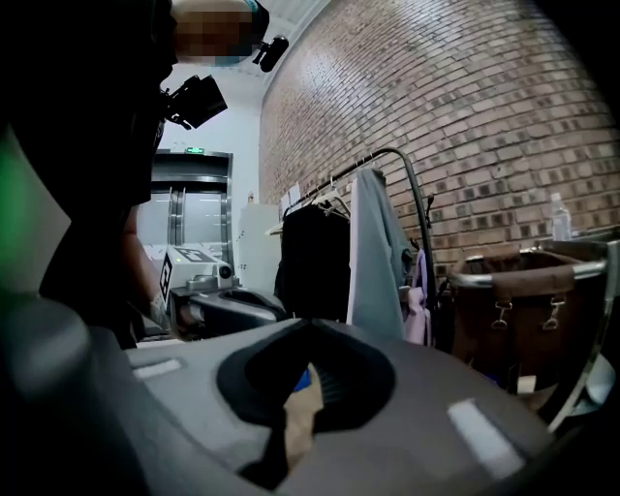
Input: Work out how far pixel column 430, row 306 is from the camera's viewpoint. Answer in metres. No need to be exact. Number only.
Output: 0.37
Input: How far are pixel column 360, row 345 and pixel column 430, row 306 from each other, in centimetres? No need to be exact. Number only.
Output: 49
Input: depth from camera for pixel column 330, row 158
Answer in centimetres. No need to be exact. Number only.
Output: 104
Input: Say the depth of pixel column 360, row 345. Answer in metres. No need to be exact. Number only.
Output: 0.06
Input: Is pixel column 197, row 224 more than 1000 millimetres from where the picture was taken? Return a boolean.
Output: true
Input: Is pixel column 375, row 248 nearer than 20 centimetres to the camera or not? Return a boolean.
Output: false
